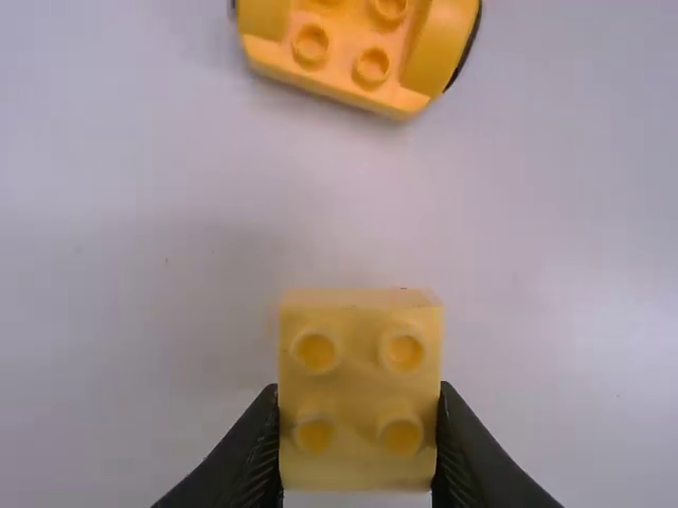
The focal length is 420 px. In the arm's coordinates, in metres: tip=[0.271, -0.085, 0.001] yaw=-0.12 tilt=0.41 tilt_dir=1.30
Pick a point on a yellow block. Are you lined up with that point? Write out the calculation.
Yellow block: pixel (359, 365)
Where the gripper would land: (350, 407)
Gap right in the image ≈ 0.001 m
Gap up in the image ≈ 0.015 m
Image right, in the arm's axes = (cos(yaw), sin(yaw)) = (cos(-0.12), sin(-0.12)) = (0.993, -0.120)
Image up, in the arm's axes = (-sin(yaw), cos(yaw)) = (0.120, 0.993)
Move = gap right × image right + gap up × image up = 0.001 × (0.993, -0.120) + 0.015 × (0.120, 0.993) = (0.003, 0.015) m
New position = tip + move = (0.271, -0.085) + (0.003, 0.015) = (0.274, -0.070) m
Length of the move = √(0.003² + 0.015²) = 0.015 m
Lined up (within 0.02 m)? 0.015 < 0.02, so yes
